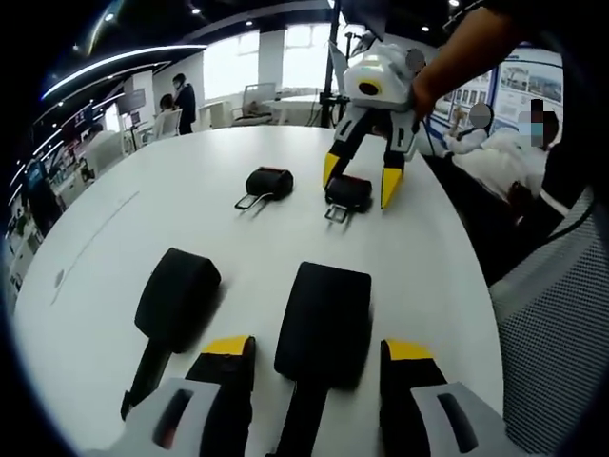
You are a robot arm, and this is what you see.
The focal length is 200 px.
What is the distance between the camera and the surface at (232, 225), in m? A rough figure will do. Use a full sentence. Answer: The range from the camera to the surface at (232, 225) is 0.21 metres.
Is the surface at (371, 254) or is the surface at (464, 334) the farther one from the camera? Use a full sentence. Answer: Between the surface at (464, 334) and the surface at (371, 254), the one that lies farther from the camera is the surface at (371, 254).
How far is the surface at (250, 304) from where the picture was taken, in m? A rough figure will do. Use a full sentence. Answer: The camera sees the surface at (250, 304) at a depth of 0.15 metres.
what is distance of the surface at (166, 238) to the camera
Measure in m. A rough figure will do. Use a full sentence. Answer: In this image, the depth of the surface at (166, 238) is roughly 0.19 metres.
